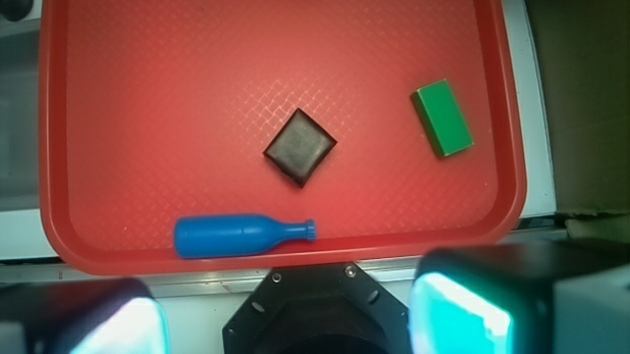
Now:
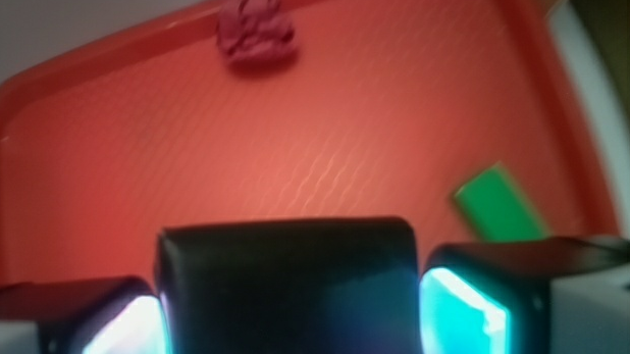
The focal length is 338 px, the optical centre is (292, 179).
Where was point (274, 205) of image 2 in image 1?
[291, 79]
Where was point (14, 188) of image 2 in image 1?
[81, 28]
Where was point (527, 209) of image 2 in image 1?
[456, 113]
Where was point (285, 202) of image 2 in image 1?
[299, 78]
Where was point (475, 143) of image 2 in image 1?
[434, 67]
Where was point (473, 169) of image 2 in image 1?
[428, 84]
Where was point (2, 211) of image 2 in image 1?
[66, 45]
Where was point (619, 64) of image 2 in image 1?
[543, 40]
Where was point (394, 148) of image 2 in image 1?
[380, 58]
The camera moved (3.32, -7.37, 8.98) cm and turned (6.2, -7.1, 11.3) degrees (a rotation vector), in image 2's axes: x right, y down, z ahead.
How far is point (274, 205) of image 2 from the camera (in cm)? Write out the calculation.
In image 1: (291, 79)
Lens distortion: small
Corrected for the turn = (291, 79) rotated by (-6.2, 7.1, -11.3) degrees = (317, 115)
Disparity in y = 115 - 205 = -90 px
Pixels from centre = 115 - 179 = -64 px
Depth = (focal length * move down - pixels from centre * move ahead) / disparity = (338 * (-7.37) - (-64) * 8.98) / (-90) = (-2491.06 - (-574.72)) / (-90) = -1916.34 / (-90) = 21.3 cm
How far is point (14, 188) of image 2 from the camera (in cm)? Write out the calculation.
In image 1: (81, 28)
Lens distortion: too large to triangulate
Depth by eye ≈ 23.6 cm
